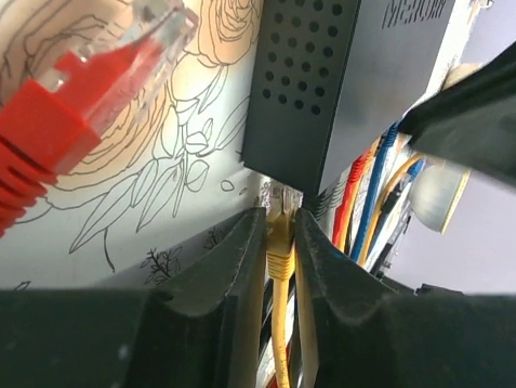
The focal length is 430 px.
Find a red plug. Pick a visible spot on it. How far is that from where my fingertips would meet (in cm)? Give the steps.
Where the fingertips would meet: at (277, 217), depth ≈ 14.9 cm
Red plug: at (53, 123), depth ≈ 5.3 cm
Forward = object depth − fingertip depth = 5.3 − 14.9 = -9.6 cm
Right of the fingertips ≈ -2.7 cm
Down from the fingertips ≈ -2.3 cm
Total distance = √(forward² + right² + down²) = √((-9.6)² + (-2.7)² + (-2.3)²) = 10.2 cm
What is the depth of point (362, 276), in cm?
8.5
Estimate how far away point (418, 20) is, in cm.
16.0
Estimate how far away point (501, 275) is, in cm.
81.8
